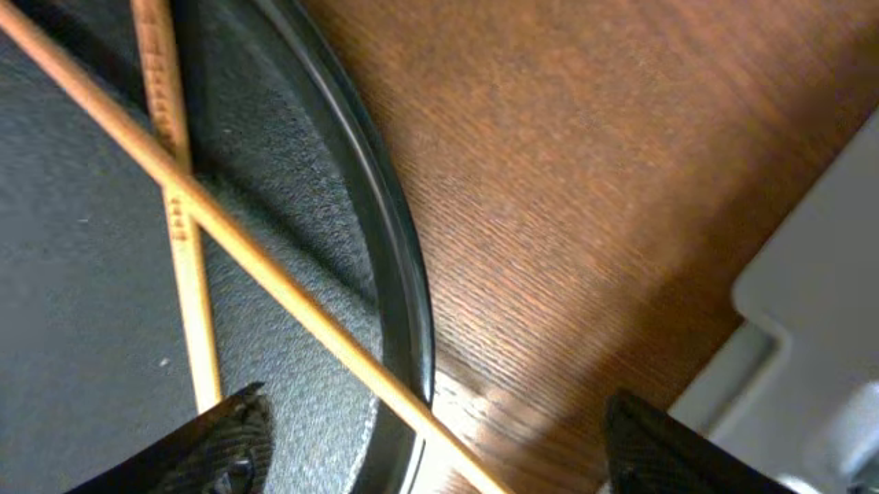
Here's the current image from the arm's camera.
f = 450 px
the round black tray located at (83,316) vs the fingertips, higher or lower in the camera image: higher
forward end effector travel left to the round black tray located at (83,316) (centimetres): 4.8
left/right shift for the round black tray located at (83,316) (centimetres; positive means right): -11.4
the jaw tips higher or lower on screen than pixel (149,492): higher
